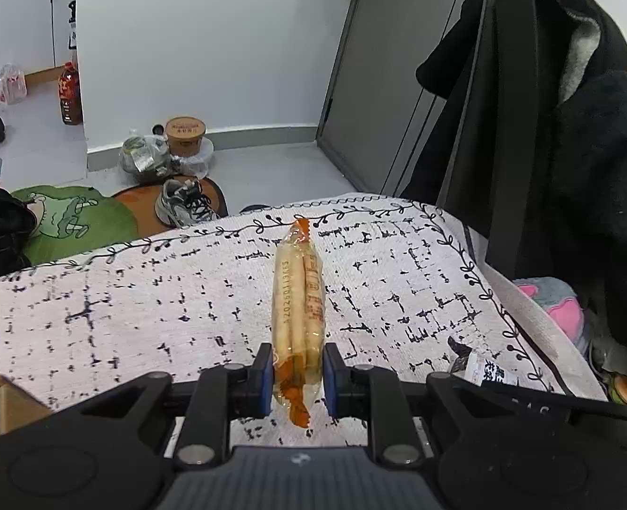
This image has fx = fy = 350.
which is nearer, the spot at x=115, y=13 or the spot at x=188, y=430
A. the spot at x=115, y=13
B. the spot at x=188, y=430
B
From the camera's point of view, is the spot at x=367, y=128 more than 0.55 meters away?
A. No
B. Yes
B
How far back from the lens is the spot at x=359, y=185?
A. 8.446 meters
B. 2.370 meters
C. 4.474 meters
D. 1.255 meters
D
